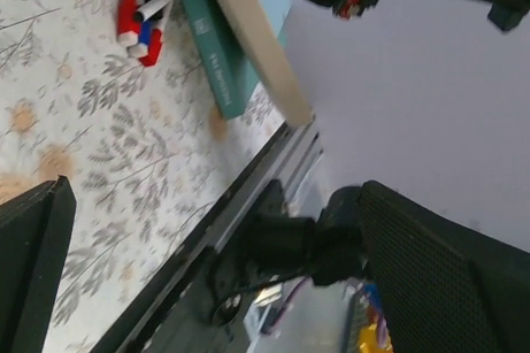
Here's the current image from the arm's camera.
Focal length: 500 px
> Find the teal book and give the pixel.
column 219, row 68
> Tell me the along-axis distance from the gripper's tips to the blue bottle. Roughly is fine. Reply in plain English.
This photo doesn't show any blue bottle.
